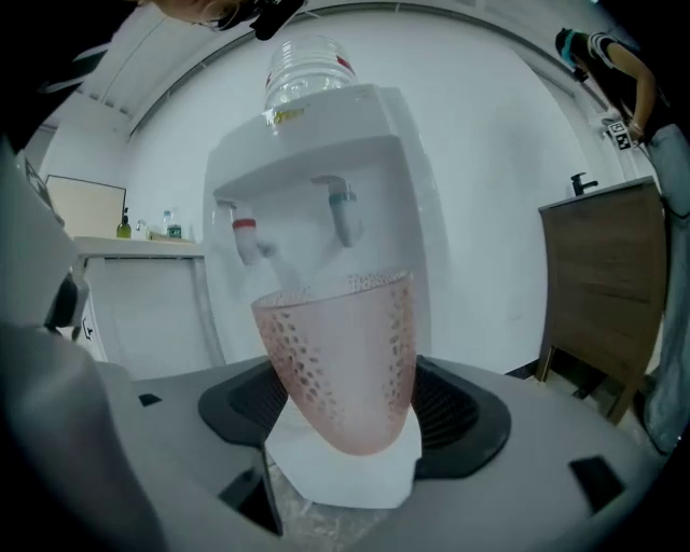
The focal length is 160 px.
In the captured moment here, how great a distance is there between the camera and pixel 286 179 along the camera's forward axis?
0.582 feet

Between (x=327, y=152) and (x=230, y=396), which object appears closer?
(x=230, y=396)

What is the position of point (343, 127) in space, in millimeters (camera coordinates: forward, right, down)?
(140, -3, -158)

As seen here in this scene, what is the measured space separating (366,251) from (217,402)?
6.74 inches

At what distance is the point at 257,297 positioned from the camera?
20.5 cm

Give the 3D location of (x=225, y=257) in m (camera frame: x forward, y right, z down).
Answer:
(0.193, -0.164, -0.024)

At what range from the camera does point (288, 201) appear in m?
0.191

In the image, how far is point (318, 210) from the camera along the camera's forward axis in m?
0.186

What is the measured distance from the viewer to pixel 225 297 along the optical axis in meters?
0.192

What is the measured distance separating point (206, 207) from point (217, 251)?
6.9cm

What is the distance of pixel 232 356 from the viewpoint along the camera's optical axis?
192 mm

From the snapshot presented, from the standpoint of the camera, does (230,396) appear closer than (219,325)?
Yes

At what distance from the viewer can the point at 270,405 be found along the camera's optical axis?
6.0 centimetres

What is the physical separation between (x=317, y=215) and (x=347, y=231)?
69 mm

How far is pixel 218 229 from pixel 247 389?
0.220 m

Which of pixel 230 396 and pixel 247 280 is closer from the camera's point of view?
pixel 230 396

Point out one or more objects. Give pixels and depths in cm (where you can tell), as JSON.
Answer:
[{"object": "cup", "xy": [346, 355], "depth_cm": 4.7}, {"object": "grey tap", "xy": [343, 210], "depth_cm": 13.4}, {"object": "water dispenser", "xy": [322, 162]}, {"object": "clear bottle", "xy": [306, 65]}, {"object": "red tap", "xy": [247, 233], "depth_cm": 15.1}]

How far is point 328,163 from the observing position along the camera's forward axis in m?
0.163
